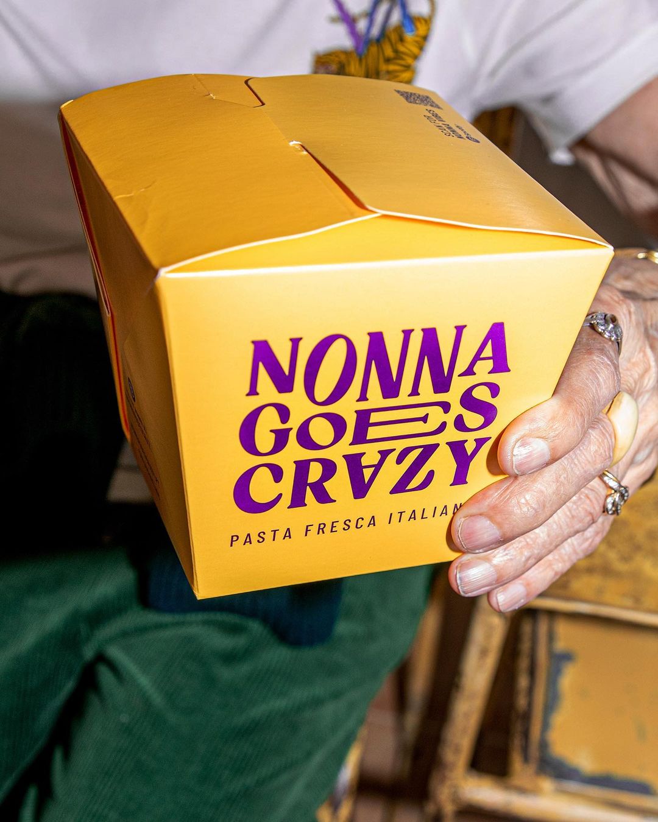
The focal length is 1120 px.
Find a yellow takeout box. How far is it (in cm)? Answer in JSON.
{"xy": [316, 313], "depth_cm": 22.8}
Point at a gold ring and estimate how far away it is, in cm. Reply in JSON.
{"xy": [622, 423], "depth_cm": 30.9}
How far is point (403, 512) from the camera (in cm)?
27.1
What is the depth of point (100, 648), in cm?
34.6
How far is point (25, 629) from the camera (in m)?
0.33
